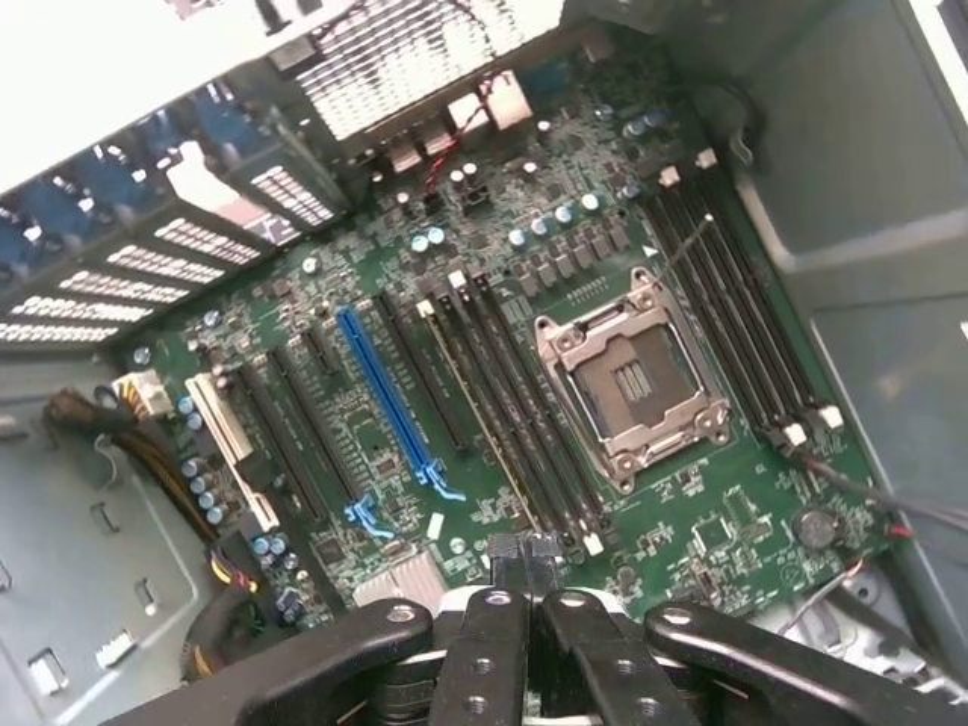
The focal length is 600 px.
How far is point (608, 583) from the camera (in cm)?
31.5
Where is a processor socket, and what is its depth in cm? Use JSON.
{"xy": [629, 374], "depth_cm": 30.9}
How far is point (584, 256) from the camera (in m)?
0.301
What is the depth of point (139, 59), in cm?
15.6
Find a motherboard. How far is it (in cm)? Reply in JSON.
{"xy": [546, 339], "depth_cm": 30.8}
